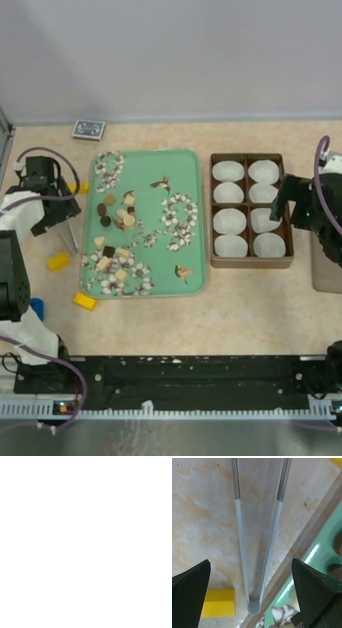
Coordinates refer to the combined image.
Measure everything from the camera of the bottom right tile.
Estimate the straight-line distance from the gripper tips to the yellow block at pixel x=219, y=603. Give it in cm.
It measures 7.8 centimetres.
